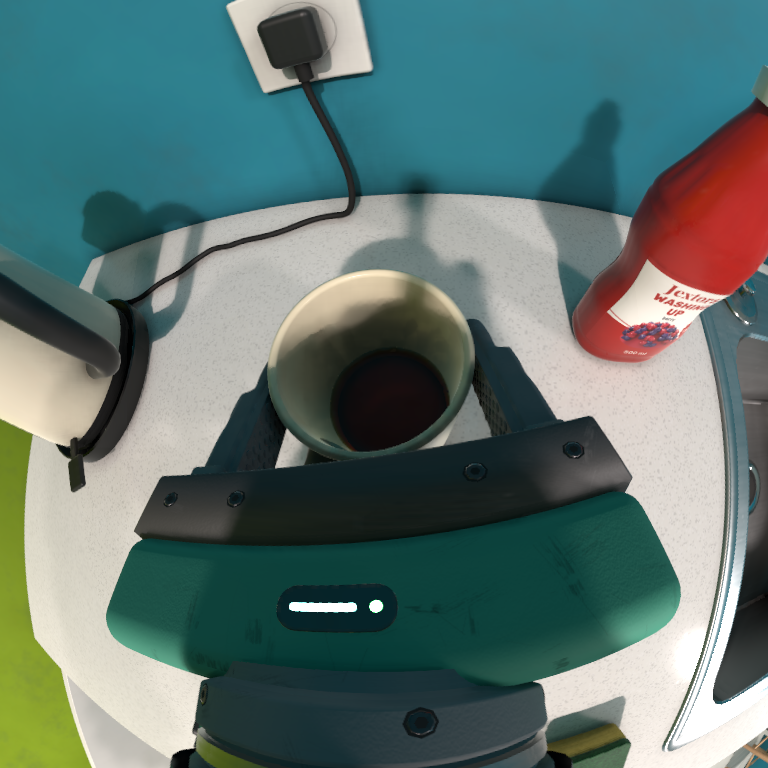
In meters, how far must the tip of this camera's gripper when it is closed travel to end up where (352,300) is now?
0.027

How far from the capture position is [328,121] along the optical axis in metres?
0.182

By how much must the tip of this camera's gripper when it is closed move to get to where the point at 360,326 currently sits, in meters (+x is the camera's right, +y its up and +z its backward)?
(-0.008, 0.016, -0.017)

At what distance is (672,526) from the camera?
0.153 metres

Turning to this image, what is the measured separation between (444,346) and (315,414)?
71 millimetres

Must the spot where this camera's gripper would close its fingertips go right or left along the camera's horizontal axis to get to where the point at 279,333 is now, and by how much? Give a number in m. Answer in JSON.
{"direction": "left", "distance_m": 0.038}

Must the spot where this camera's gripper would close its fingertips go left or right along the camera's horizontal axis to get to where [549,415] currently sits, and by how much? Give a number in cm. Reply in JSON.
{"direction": "right", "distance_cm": 5.0}

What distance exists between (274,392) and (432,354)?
0.092m

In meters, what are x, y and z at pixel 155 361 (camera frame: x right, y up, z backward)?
(-0.215, 0.021, -0.257)

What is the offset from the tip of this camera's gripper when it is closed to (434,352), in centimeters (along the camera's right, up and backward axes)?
(3.1, 0.3, -2.2)

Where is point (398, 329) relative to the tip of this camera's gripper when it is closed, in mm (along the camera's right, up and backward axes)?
(12, 16, -22)

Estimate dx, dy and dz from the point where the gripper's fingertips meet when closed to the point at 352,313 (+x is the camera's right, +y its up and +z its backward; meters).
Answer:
(-0.011, 0.021, -0.004)

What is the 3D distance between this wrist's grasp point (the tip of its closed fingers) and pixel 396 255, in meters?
0.133

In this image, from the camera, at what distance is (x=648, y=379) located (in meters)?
0.188

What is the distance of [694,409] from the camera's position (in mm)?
174

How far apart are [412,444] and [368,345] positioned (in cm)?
9.6

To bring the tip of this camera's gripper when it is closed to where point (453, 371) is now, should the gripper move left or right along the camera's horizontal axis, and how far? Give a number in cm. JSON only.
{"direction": "right", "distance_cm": 3.7}

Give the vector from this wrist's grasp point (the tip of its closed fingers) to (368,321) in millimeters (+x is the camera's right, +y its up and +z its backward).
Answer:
(-4, 19, -15)

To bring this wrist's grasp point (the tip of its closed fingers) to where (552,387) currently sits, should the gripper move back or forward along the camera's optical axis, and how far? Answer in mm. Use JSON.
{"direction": "forward", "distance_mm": 47}

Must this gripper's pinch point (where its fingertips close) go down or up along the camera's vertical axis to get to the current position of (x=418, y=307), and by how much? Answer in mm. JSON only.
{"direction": "up", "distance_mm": 21}
